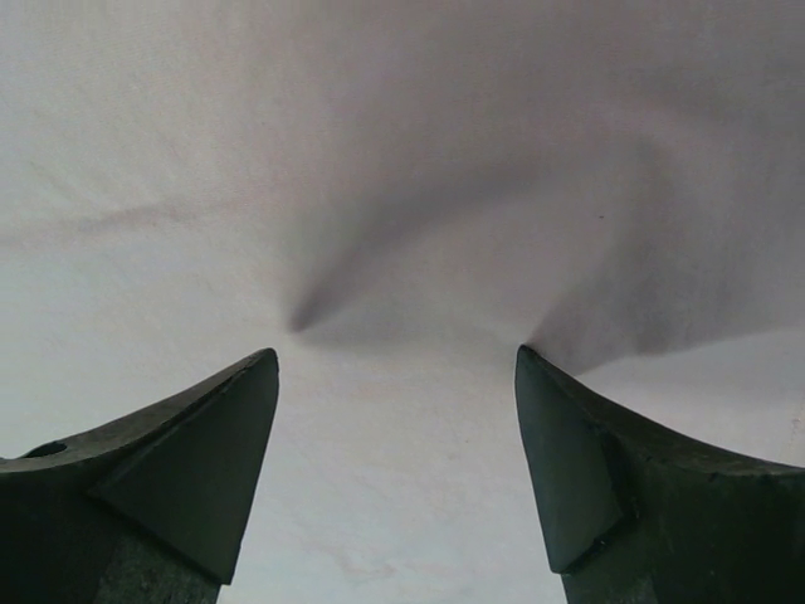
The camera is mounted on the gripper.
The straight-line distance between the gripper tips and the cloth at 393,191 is 0.05m.
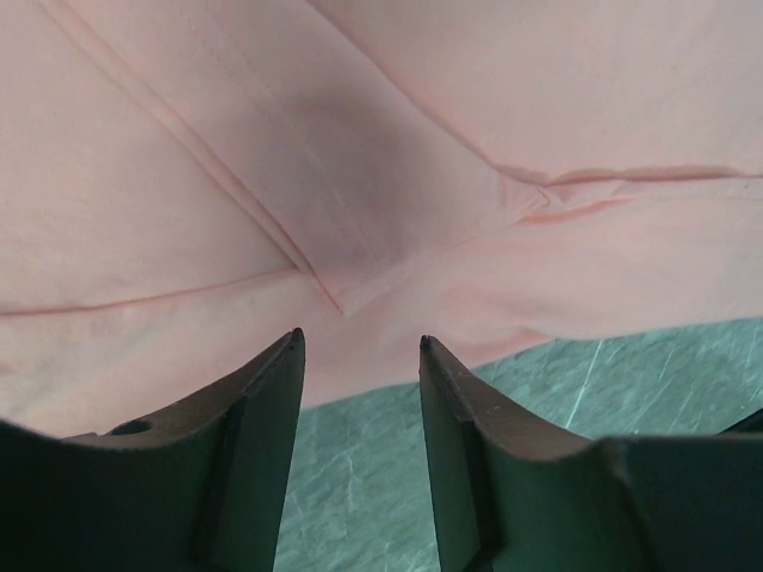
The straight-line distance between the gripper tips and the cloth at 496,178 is 0.09m.
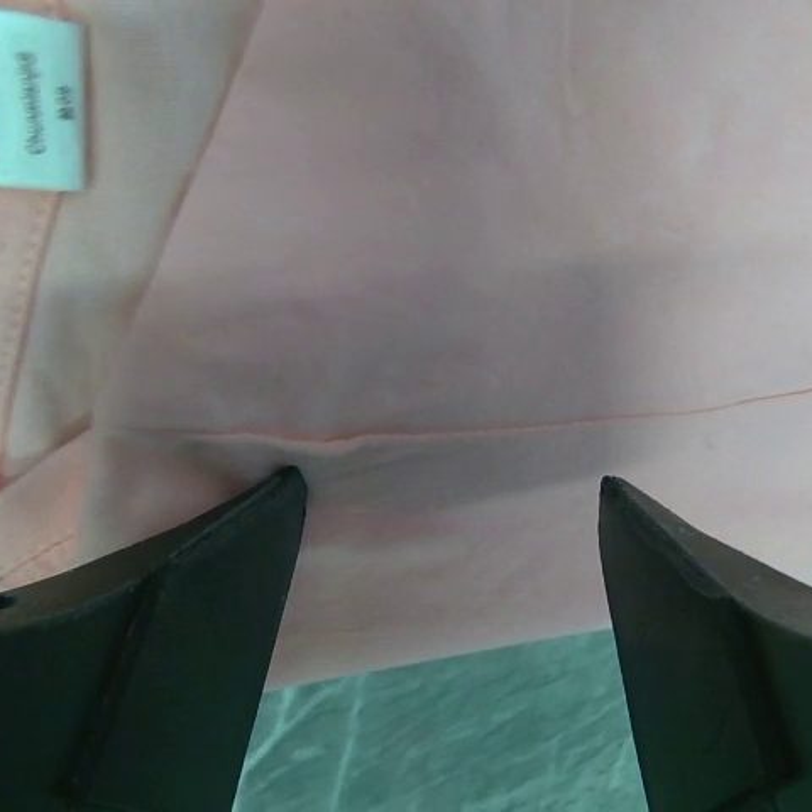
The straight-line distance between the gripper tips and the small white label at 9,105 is 0.11m.
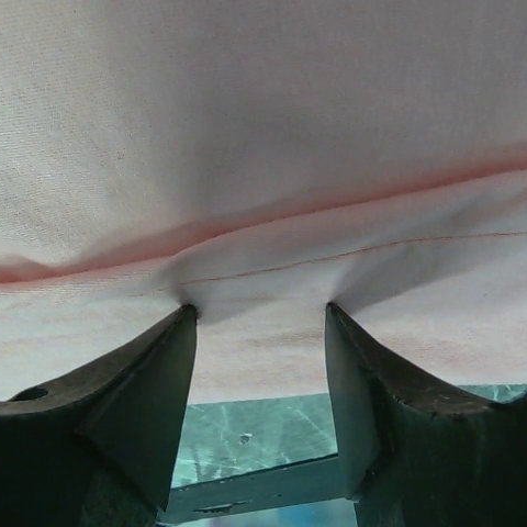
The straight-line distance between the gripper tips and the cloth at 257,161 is 0.06m.
